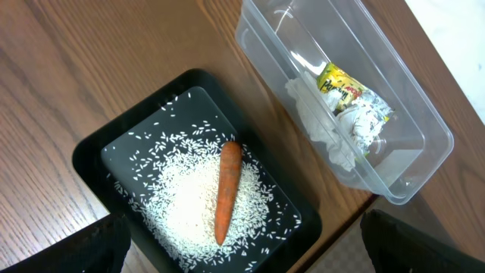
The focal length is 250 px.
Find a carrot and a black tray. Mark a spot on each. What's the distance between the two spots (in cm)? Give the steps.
Carrot: pixel (229, 171), depth ≈ 31.1 cm
Black tray: pixel (93, 162), depth ≈ 29.6 cm
Gap in the image plane ≈ 16.5 cm
Depth gap = 31.1 − 29.6 = 1.5 cm
Distance = √(gap in the image plane² + depth gap²) = √(16.5² + 1.5²) = 16.6 cm
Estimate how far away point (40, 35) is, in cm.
30.3
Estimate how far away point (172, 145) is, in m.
0.322
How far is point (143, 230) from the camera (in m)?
0.301
